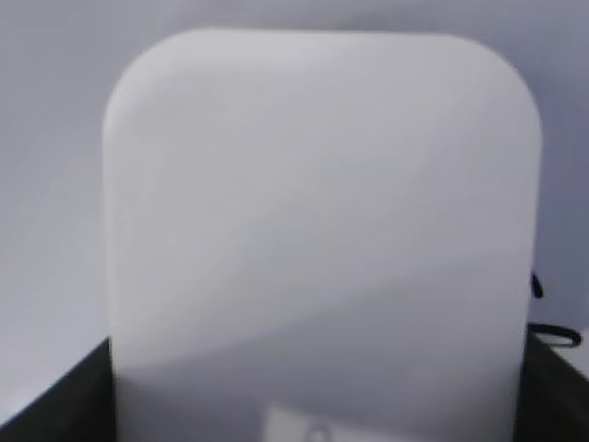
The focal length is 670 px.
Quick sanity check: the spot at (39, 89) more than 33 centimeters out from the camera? No
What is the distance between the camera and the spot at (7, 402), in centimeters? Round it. The spot at (7, 402) appears at a camera distance of 17 centimeters.
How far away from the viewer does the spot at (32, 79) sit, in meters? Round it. The spot at (32, 79) has a depth from the camera of 0.15 meters.
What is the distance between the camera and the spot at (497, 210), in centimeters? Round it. Relative to the camera, the spot at (497, 210) sits at a depth of 9 centimeters.
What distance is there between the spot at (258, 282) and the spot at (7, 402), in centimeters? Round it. The Euclidean distance from the spot at (258, 282) to the spot at (7, 402) measures 10 centimeters.
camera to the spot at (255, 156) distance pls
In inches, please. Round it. Seen from the camera, the spot at (255, 156) lies at a depth of 4 inches.
